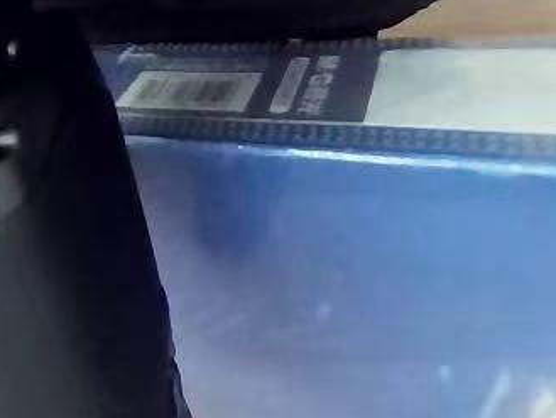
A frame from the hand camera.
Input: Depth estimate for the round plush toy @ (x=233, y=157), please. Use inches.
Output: I can't spot any round plush toy.
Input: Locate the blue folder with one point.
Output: (x=455, y=276)
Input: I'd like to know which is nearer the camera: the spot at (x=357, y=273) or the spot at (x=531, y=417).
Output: The spot at (x=357, y=273), by the look of it.
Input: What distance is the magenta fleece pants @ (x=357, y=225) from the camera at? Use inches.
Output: I can't spot any magenta fleece pants.
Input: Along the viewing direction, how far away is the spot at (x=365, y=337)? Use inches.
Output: Close to 3.7 inches.
